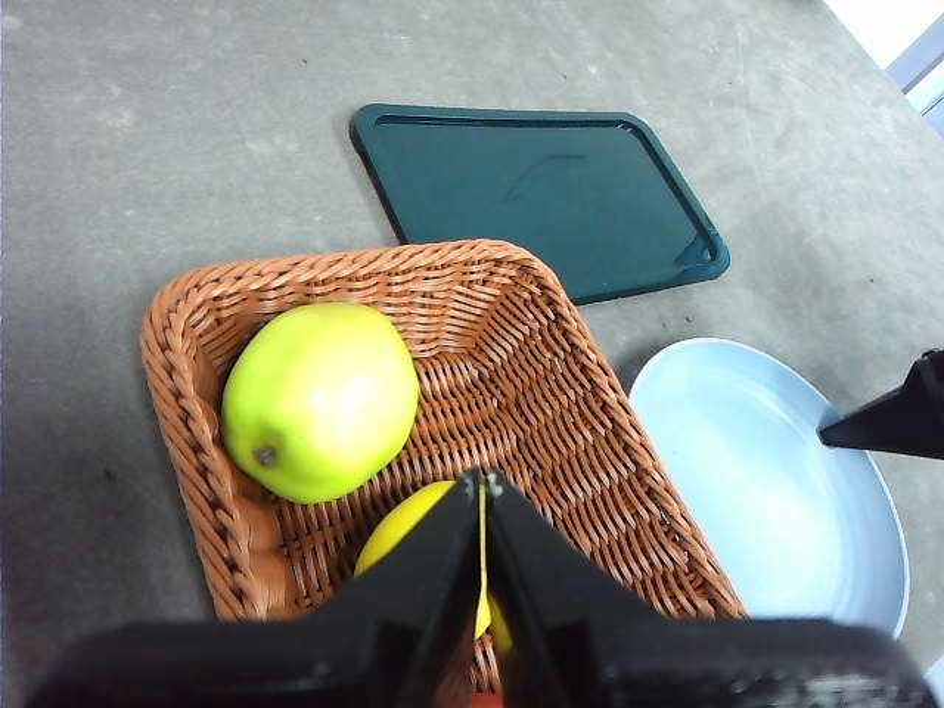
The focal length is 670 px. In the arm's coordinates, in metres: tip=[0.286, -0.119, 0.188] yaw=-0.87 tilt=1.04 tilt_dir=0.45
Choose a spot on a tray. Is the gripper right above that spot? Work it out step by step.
Tray: at (539, 193)
Going straight down, the gripper lands at: (312, 670)
Error right in the picture ≈ 0.110 m
Error up in the picture ≈ 0.312 m
Picture right, in the arm's axes = (cos(yaw), sin(yaw)) = (cos(-0.87), sin(-0.87)) = (0.645, -0.764)
Picture up, in the arm's axes = (-sin(yaw), cos(yaw)) = (0.764, 0.645)
Move = error right * picture right + error up * picture up = 0.110 * (0.645, -0.764) + 0.312 * (0.764, 0.645) = (0.309, 0.117) m
New position = tip + move = (0.286, -0.119) + (0.309, 0.117) = (0.595, -0.002) m
Length of the move = sqrt(0.309^2 + 0.117^2) = 0.330 m
Lined up (within 0.02 m)? 0.330 >= 0.02, so no
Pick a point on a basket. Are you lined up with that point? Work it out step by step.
Basket: at (516, 282)
Going straight down, the gripper lands at: (312, 670)
Error right in the picture ≈ 0.067 m
Error up in the picture ≈ 0.177 m
Picture right, in the arm's axes = (cos(yaw), sin(yaw)) = (cos(-0.87), sin(-0.87)) = (0.645, -0.764)
Picture up, in the arm's axes = (-sin(yaw), cos(yaw)) = (0.764, 0.645)
Move = error right * picture right + error up * picture up = 0.067 * (0.645, -0.764) + 0.177 * (0.764, 0.645) = (0.178, 0.063) m
New position = tip + move = (0.286, -0.119) + (0.178, 0.063) = (0.464, -0.056) m
Length of the move = sqrt(0.178^2 + 0.063^2) = 0.189 m
Lined up (within 0.02 m)? 0.189 >= 0.02, so no
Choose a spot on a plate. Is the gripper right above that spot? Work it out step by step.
Plate: at (738, 488)
Going straight down, the gripper lands at: (312, 670)
Error right in the picture ≈ 0.243 m
Error up in the picture ≈ 0.119 m
Picture right, in the arm's axes = (cos(yaw), sin(yaw)) = (cos(-0.87), sin(-0.87)) = (0.645, -0.764)
Picture up, in the arm's axes = (-sin(yaw), cos(yaw)) = (0.764, 0.645)
Move = error right * picture right + error up * picture up = 0.243 * (0.645, -0.764) + 0.119 * (0.764, 0.645) = (0.248, -0.109) m
New position = tip + move = (0.286, -0.119) + (0.248, -0.109) = (0.534, -0.228) m
Length of the move = sqrt(0.248^2 + (-0.109)^2) = 0.271 m
Lined up (within 0.02 m)? 0.271 >= 0.02, so no
